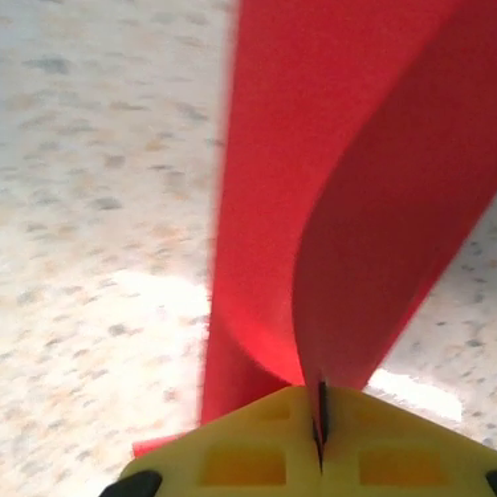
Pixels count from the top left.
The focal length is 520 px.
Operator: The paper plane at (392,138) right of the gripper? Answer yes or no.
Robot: yes
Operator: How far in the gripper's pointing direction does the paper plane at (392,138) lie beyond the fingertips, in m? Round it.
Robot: 0.05 m
